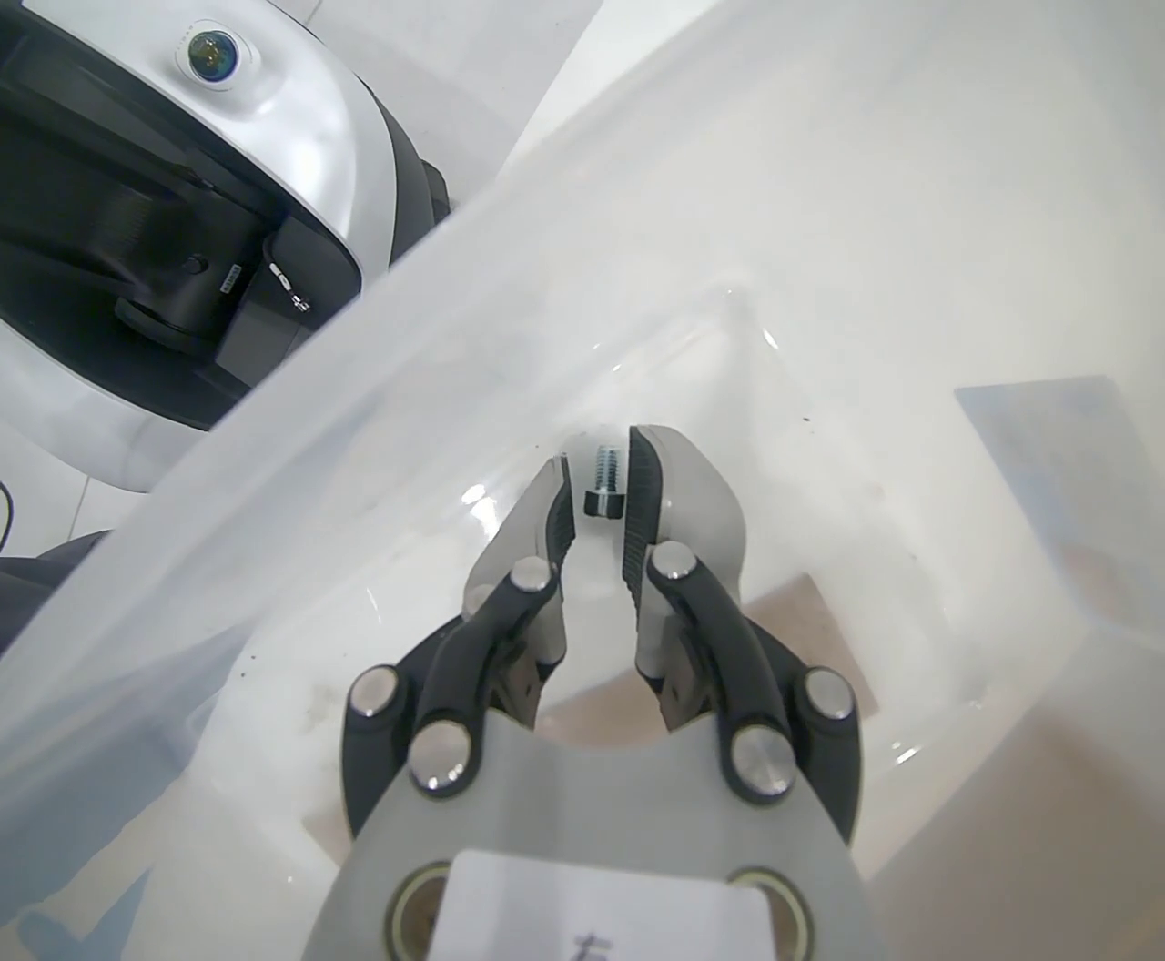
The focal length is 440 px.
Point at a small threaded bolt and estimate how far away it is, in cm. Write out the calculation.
Pixel: (604, 501)
Opposite edges: (604, 446), (604, 518)
Size in the image = 518 - 446 = 72 px
Physical size ≈ 2.0 cm
Distance from the camera = focal length · physical size / size in the image = 440 · 2.0 / 72 = 12.2 cm
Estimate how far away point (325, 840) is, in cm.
15.8
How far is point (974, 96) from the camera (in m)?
0.115
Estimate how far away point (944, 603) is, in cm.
14.1
